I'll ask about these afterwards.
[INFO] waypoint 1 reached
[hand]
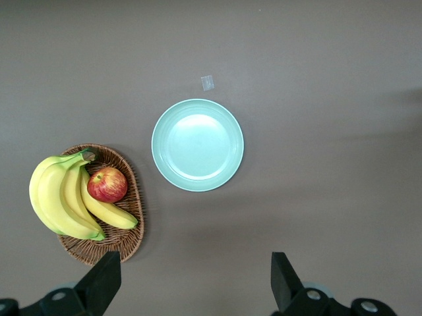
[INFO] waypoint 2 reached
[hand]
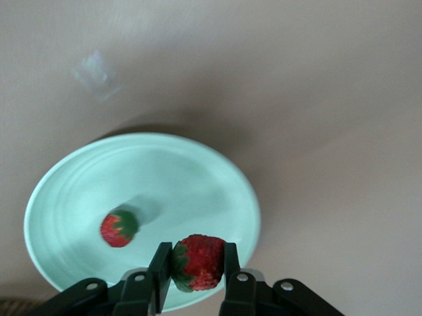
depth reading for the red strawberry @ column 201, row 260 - 14.6 centimetres
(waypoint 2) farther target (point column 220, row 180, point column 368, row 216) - point column 368, row 216
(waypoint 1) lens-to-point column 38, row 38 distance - 56.8 centimetres
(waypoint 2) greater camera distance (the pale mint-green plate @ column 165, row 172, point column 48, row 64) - the pale mint-green plate @ column 165, row 172
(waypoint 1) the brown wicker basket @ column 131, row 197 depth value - 56.6 centimetres
